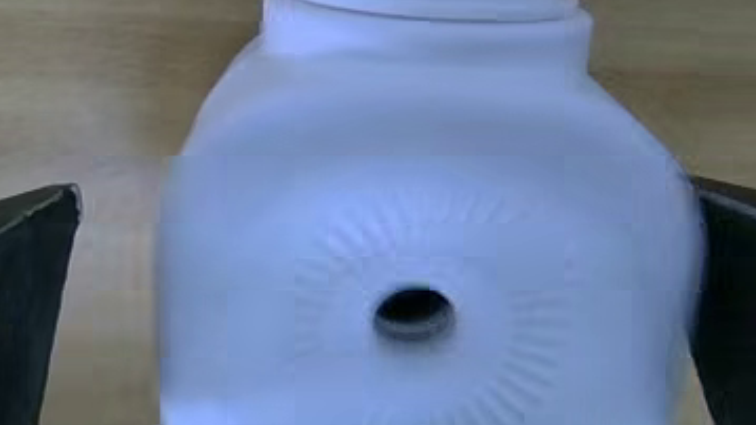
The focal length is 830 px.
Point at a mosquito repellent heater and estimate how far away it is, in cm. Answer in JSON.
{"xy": [422, 312], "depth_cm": 8.4}
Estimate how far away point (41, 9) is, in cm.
11.2
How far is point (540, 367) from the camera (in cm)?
8.0
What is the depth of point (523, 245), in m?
0.077
